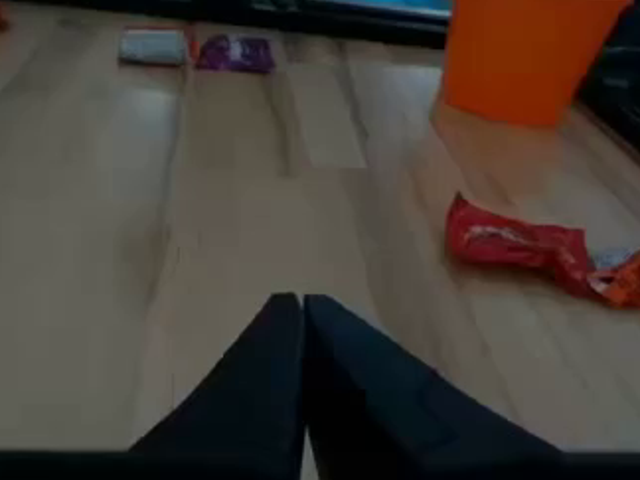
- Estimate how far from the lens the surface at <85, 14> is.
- around 0.637 meters
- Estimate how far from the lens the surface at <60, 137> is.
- around 0.414 meters
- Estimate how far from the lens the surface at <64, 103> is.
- around 0.458 meters
